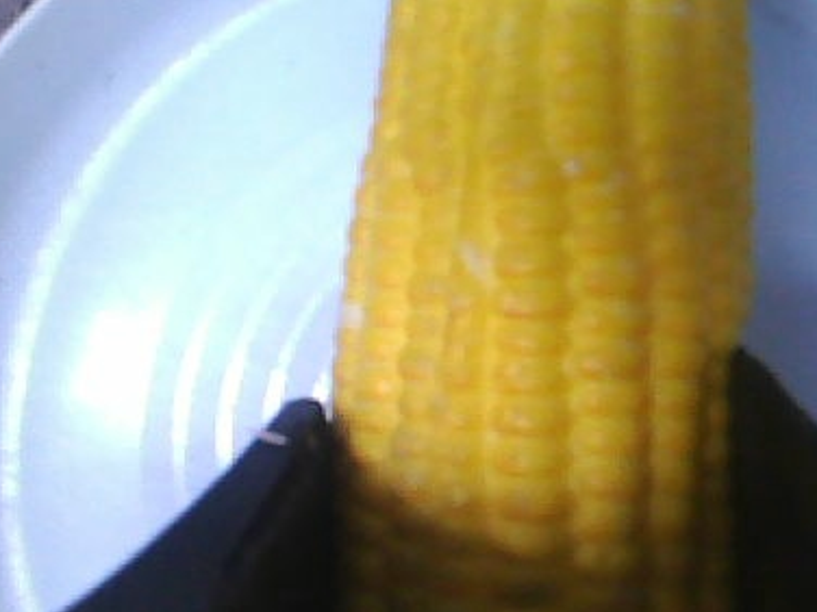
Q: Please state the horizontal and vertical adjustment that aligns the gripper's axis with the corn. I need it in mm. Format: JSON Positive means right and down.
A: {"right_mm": 1, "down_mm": -26}
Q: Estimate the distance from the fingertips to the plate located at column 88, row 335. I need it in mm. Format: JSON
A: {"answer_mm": 84}
